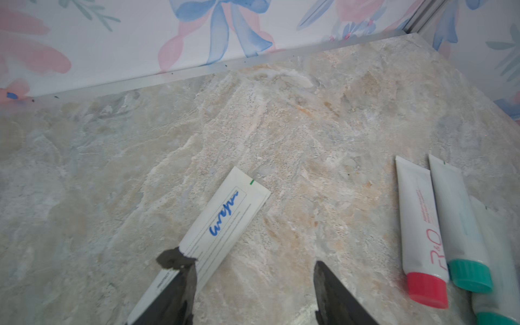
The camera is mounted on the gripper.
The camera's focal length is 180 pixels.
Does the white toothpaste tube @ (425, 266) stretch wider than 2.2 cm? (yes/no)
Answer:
yes
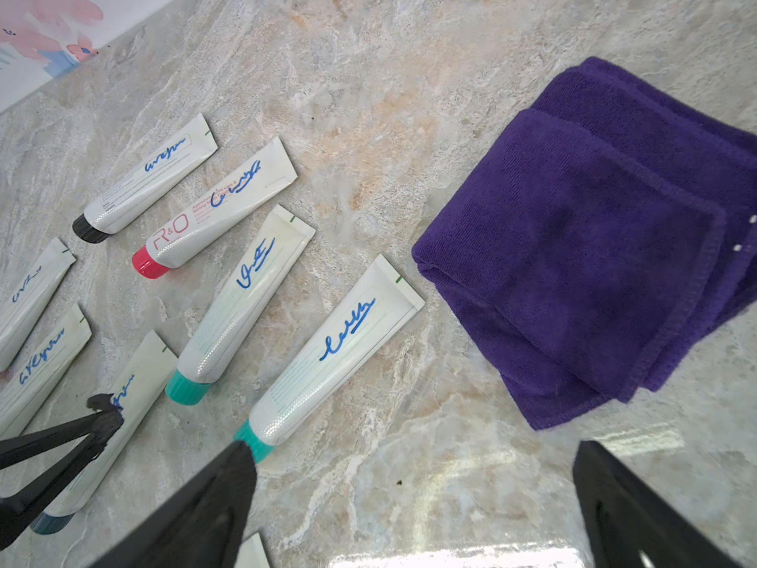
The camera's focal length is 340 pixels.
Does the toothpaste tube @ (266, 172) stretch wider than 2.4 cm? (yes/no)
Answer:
yes
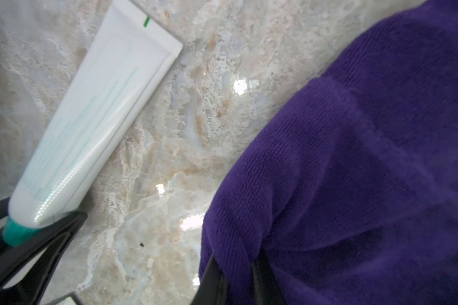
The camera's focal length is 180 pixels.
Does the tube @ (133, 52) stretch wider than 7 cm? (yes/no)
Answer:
no
